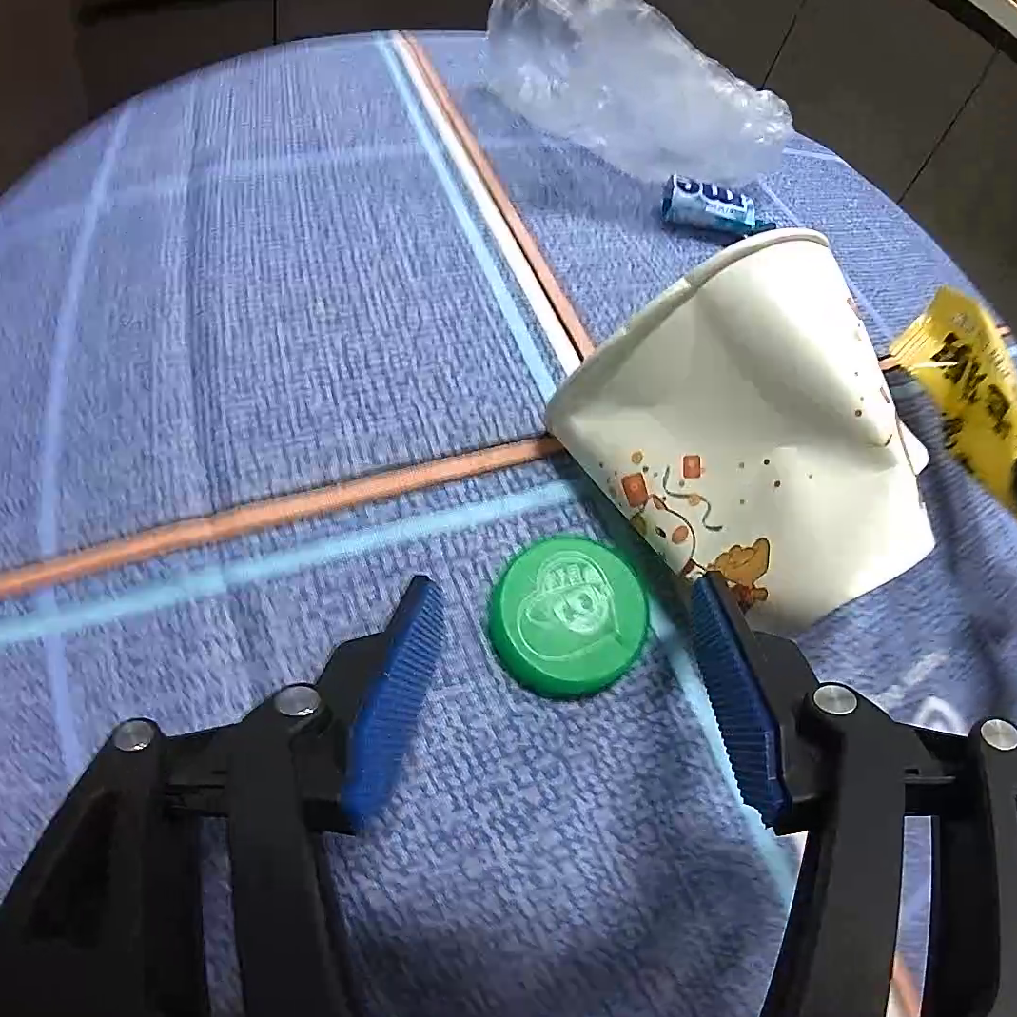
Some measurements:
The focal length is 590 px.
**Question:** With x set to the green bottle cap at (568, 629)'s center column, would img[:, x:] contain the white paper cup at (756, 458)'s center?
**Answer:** yes

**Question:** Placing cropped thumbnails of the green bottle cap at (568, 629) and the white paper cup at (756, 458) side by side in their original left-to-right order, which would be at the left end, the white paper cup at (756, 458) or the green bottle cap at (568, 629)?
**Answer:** the green bottle cap

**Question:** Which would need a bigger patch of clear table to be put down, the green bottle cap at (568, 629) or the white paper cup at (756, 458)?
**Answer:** the white paper cup

